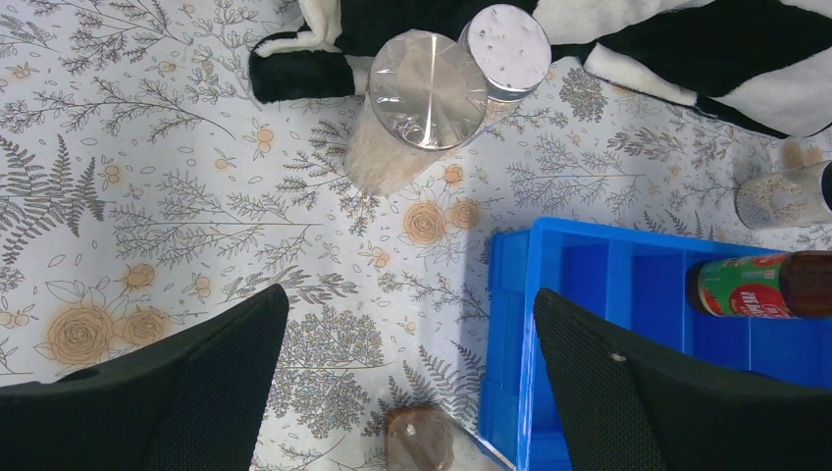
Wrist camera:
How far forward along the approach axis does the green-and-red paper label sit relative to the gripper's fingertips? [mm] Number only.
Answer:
111
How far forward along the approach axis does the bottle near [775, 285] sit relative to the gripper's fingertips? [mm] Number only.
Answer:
96
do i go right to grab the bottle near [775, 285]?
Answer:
yes
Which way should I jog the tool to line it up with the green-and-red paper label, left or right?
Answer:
right
